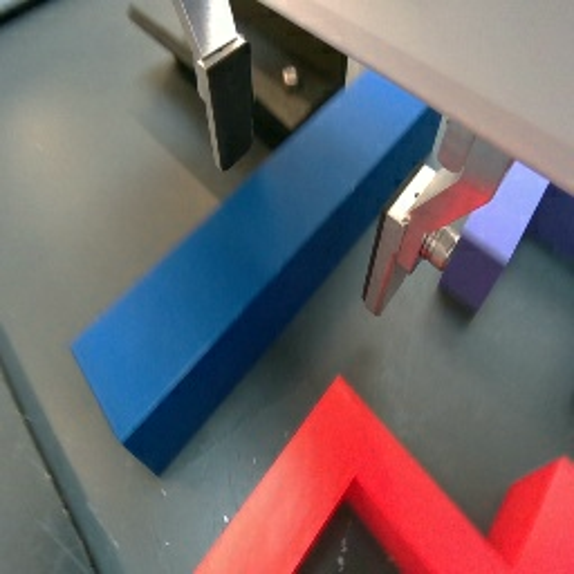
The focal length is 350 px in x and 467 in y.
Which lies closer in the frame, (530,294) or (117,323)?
(117,323)

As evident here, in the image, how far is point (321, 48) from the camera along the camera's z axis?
0.752ft

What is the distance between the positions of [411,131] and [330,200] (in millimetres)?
57

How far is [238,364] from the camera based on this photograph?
0.479ft

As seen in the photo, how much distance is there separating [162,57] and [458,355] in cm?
25.9

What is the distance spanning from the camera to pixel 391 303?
6.60 inches

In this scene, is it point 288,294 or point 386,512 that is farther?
point 288,294

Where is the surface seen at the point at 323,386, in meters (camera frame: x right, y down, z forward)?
(0.019, 0.033, 0.152)

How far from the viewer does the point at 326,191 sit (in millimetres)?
150

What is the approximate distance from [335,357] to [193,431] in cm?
6.5

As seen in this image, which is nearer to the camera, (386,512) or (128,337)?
(386,512)

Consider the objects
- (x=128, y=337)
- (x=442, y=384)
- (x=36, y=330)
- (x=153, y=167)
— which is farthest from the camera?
(x=153, y=167)

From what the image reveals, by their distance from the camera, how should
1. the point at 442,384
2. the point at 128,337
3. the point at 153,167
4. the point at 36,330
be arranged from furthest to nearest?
the point at 153,167, the point at 36,330, the point at 442,384, the point at 128,337

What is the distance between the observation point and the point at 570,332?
0.515 feet

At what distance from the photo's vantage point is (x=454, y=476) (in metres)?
0.134

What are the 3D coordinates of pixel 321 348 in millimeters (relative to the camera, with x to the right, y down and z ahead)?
(19, 21, 160)

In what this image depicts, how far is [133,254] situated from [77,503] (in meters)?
0.093

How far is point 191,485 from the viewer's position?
137 mm

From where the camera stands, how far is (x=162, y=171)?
0.215 metres

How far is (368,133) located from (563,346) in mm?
113

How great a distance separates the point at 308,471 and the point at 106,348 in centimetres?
7.7

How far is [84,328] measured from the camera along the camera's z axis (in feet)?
0.557

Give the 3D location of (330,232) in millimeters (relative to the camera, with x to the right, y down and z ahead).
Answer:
(22, -18, 154)
